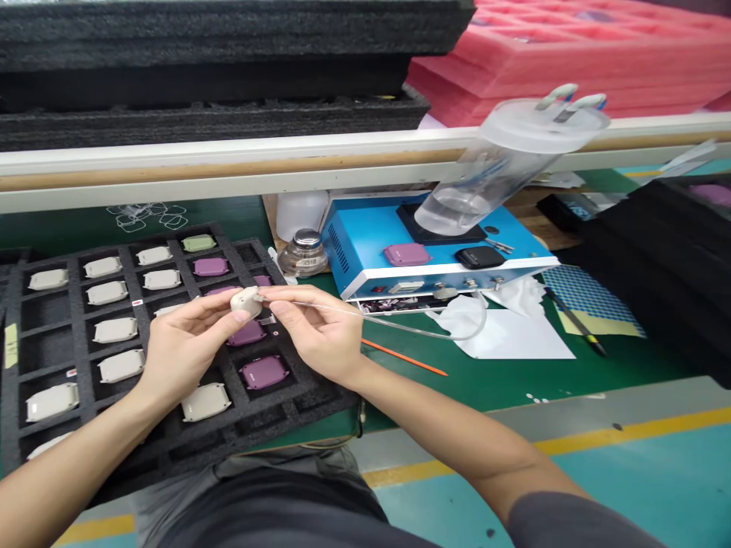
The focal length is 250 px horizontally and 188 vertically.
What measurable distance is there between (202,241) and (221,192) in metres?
0.15

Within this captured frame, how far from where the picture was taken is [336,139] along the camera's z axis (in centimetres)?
24.8

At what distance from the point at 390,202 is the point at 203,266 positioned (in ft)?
1.01

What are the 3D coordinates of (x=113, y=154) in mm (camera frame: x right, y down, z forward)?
(-207, -138, 153)

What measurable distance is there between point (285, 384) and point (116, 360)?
20.2 cm

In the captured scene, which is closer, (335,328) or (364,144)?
(335,328)

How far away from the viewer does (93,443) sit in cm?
12.8

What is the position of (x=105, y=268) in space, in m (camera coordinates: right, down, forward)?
(-0.364, -0.011, 0.252)

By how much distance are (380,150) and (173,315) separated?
0.958 ft

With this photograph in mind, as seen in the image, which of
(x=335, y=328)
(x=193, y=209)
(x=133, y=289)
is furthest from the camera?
(x=193, y=209)

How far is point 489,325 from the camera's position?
476 millimetres

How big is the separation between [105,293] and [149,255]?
0.10 meters

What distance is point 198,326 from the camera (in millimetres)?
212

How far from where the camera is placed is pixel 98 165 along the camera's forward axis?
0.489 feet

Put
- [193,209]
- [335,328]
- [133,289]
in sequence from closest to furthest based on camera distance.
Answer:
[335,328], [133,289], [193,209]

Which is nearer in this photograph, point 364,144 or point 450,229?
point 364,144

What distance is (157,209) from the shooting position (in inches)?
16.71

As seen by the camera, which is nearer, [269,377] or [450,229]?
[269,377]

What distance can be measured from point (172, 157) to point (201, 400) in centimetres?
32.2

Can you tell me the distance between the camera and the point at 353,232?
13.64 inches

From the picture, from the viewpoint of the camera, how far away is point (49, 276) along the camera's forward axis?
217 mm

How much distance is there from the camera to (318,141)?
0.24 metres

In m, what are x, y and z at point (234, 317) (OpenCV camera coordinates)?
(-0.117, 0.054, 0.202)
